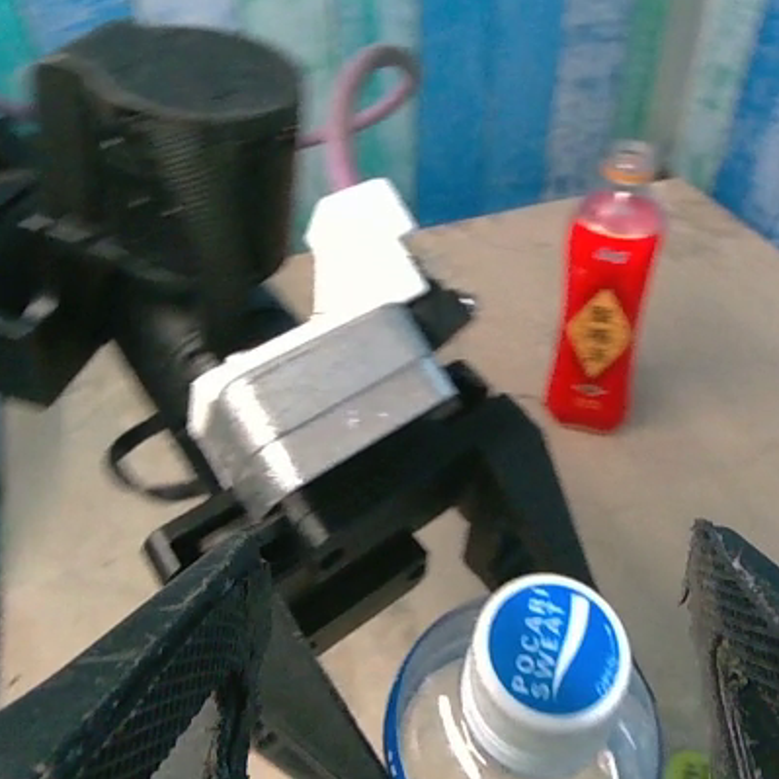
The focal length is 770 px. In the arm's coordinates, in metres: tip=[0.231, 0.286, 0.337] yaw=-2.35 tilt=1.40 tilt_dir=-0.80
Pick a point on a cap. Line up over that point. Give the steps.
Cap: pixel (551, 656)
Spot straight below the gripper: below the image
Offset right in the image ~ 0.016 m
Offset up in the image ~ 0.015 m
Image right, in the arm's axes = (cos(yaw), sin(yaw)) = (cos(-2.35), sin(-2.35)) = (-0.703, -0.711)
Image up, in the arm's axes = (-sin(yaw), cos(yaw)) = (0.711, -0.703)
Move = offset right * image right + offset up * image up = 0.016 * (-0.703, -0.711) + 0.015 * (0.711, -0.703) = (-0.001, -0.022) m
New position = tip + move = (0.231, 0.286) + (-0.001, -0.022) = (0.230, 0.264) m
Length of the move = sqrt((-0.001)**2 + (-0.022)**2) = 0.022 m
Lined up already (within 0.02 m)? 0.022 >= 0.02, so no
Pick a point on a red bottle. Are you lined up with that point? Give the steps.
Red bottle: pixel (608, 325)
Spot straight below the gripper: below the image
Offset right in the image ~ 0.100 m
Offset up in the image ~ 0.336 m
Image right, in the arm's axes = (cos(yaw), sin(yaw)) = (cos(-2.35), sin(-2.35)) = (-0.703, -0.711)
Image up, in the arm's axes = (-sin(yaw), cos(yaw)) = (0.711, -0.703)
Move = offset right * image right + offset up * image up = 0.100 * (-0.703, -0.711) + 0.336 * (0.711, -0.703) = (0.169, -0.307) m
New position = tip + move = (0.231, 0.286) + (0.169, -0.307) = (0.400, -0.021) m
Length of the move = sqrt(0.169**2 + (-0.307)**2) = 0.350 m
Lined up (within 0.02 m)? 0.350 >= 0.02, so no
